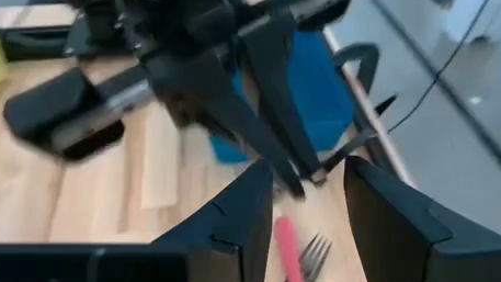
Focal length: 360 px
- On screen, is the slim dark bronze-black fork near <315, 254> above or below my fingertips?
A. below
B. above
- A.
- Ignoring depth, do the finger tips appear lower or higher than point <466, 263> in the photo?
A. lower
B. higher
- B.
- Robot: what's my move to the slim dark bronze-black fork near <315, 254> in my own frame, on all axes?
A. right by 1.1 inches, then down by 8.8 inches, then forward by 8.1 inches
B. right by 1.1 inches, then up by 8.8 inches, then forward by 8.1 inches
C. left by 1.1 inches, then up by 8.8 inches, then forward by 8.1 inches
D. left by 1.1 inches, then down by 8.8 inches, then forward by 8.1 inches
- A.
